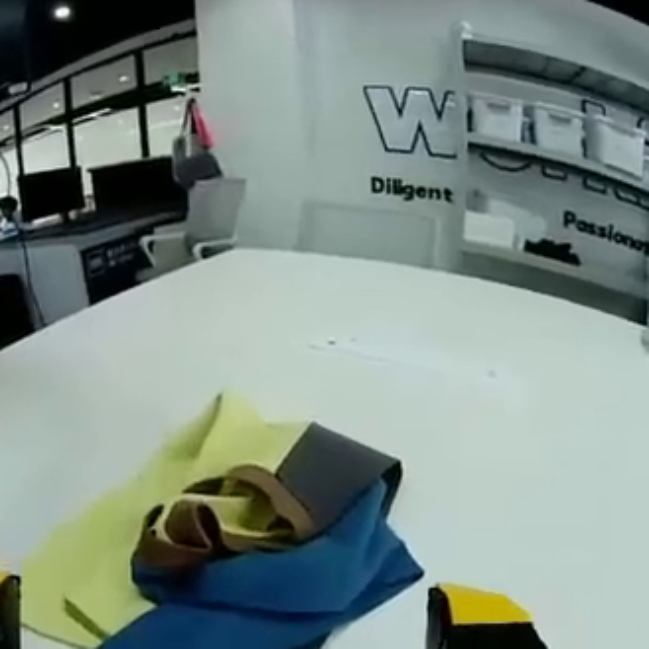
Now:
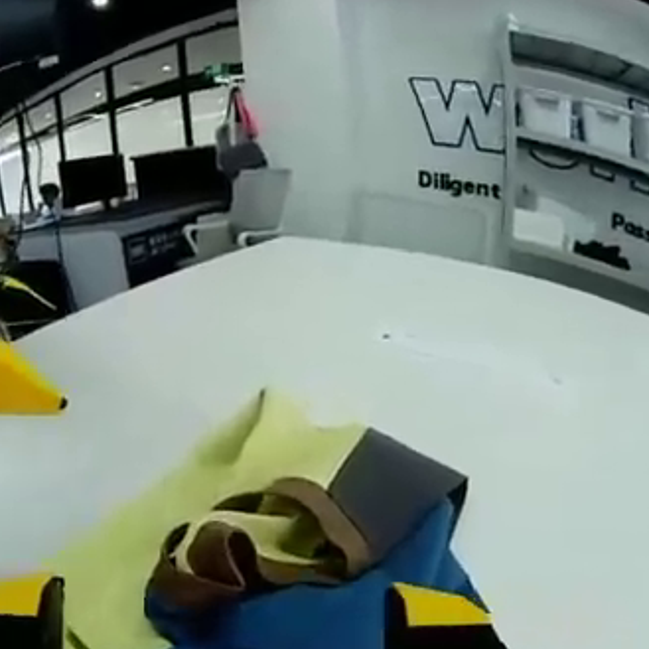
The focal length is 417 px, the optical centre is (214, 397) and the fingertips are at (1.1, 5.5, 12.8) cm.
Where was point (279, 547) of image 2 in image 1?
[239, 523]
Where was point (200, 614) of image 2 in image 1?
[178, 576]
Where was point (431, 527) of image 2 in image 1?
[366, 501]
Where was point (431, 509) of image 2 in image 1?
[366, 487]
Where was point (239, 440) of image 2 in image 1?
[200, 437]
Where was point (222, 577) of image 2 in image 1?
[194, 543]
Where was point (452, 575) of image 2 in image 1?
[386, 541]
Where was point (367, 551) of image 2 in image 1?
[311, 521]
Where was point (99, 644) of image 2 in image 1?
[94, 610]
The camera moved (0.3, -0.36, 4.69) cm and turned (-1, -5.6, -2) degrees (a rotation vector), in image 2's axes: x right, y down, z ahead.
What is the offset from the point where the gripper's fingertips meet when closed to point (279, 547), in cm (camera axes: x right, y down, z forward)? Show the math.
Same point in image 1: (239, 523)
Lens distortion: too large to triangulate
Depth by eye ≈ 21.5 cm
Right of the camera ≈ 3.5 cm
Down from the camera ≈ 8.2 cm
From the fingertips = (right, down, depth) - fingertips = (3.5, 8.2, 21.5) - (1.1, 5.5, 12.8) = (2.4, 2.7, 8.7) cm
Between the fingers? no
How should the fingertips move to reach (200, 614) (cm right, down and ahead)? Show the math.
Same point in image 1: (178, 576)
Lens distortion: too large to triangulate
Depth by eye ≈ 16.8 cm
Right of the camera ≈ -0.7 cm
Down from the camera ≈ 9.7 cm
From the fingertips = (right, down, depth) - fingertips = (-0.7, 9.7, 16.8) - (1.1, 5.5, 12.8) = (-1.8, 4.2, 4.0) cm
Between the fingers? no
